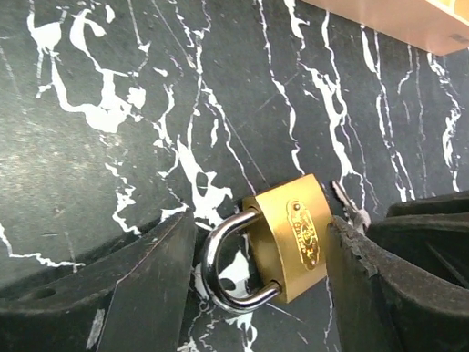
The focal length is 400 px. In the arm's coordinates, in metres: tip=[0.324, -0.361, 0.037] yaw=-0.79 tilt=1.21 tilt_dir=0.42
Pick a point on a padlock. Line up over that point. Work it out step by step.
Padlock: at (284, 218)
Going straight down, the gripper lands at: (234, 225)
Gap right in the image ≈ 0.020 m
Gap up in the image ≈ 0.003 m
Image right, in the arm's axes = (cos(yaw), sin(yaw)) = (cos(-0.79), sin(-0.79)) = (0.704, -0.710)
Image up, in the arm's axes = (-sin(yaw), cos(yaw)) = (0.710, 0.704)
Move = gap right × image right + gap up × image up = 0.020 × (0.704, -0.710) + 0.003 × (0.710, 0.704) = (0.016, -0.012) m
Target = tip + move = (0.324, -0.361) + (0.016, -0.012) = (0.340, -0.373) m
Distance to move = √(0.016² + (-0.012)²) = 0.02000 m
Lined up before moving (within 0.02 m)? 0.02000 ≥ 0.02, so no
